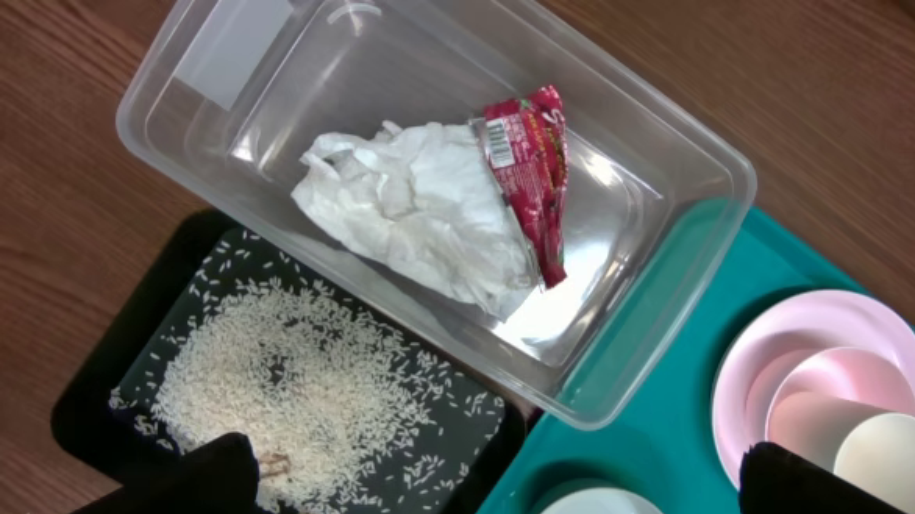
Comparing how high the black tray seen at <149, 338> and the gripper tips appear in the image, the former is higher.
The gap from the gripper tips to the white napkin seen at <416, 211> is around 27 centimeters.
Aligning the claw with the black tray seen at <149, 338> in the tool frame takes 25 centimeters left and 12 centimeters down.
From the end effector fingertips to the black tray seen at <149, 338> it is 37 centimeters.
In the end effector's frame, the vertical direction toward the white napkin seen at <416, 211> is down.
